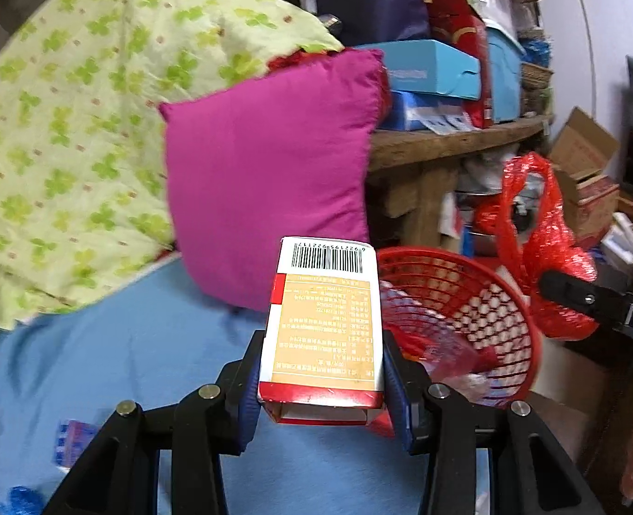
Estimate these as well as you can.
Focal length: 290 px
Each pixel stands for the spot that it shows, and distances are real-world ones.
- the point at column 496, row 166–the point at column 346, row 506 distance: 114.4 centimetres
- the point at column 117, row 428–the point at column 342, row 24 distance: 73.1 centimetres
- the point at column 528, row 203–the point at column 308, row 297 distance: 147.0 centimetres
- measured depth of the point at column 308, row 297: 11.1 centimetres
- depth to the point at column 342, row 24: 48.5 centimetres
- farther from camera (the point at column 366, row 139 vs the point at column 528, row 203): The point at column 528, row 203
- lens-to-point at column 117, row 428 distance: 5.2 centimetres
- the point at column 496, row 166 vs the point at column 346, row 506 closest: The point at column 346, row 506
